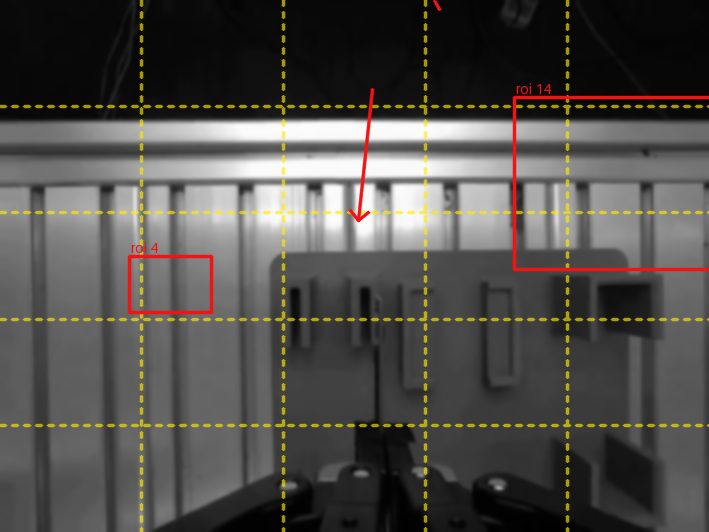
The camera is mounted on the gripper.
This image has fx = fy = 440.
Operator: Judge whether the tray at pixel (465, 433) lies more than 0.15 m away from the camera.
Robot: yes
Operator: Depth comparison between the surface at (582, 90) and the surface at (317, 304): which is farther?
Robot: The surface at (582, 90) is further.
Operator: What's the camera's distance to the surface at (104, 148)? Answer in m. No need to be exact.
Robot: I'd say 0.25 m.
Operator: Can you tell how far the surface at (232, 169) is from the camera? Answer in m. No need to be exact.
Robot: Maybe 0.25 m.
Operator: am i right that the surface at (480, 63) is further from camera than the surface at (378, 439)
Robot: yes
